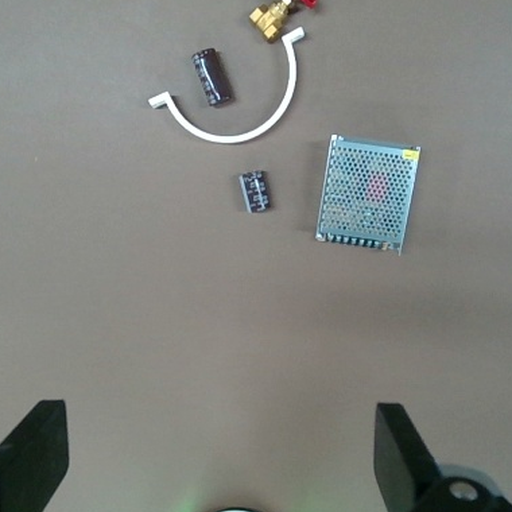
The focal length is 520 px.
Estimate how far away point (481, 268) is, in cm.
65.2
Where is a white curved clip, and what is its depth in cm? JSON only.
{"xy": [161, 100], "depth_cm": 61.8}
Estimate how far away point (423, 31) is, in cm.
60.8
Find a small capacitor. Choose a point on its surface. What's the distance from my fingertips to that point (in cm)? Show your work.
Where the fingertips would meet: at (220, 430), depth ≈ 16.4 cm
Small capacitor: at (205, 59), depth ≈ 60.4 cm
Forward = object depth − fingertip depth = 60.4 − 16.4 = 44.0 cm
Right of the fingertips ≈ -4.5 cm
Down from the fingertips ≈ -26.3 cm
Distance = √(forward² + right² + down²) = √(44.0² + (-4.5)² + (-26.3)²) = 51.5 cm
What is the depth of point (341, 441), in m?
0.705
